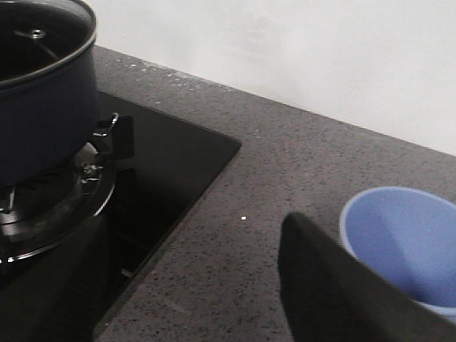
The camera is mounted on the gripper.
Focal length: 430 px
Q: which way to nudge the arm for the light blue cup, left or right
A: right
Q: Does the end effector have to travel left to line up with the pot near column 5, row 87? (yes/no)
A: Yes.
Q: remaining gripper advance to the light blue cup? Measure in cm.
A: 12.7
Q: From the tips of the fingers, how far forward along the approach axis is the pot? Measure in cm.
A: 15.6
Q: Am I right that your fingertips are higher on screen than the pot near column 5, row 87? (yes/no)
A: No.
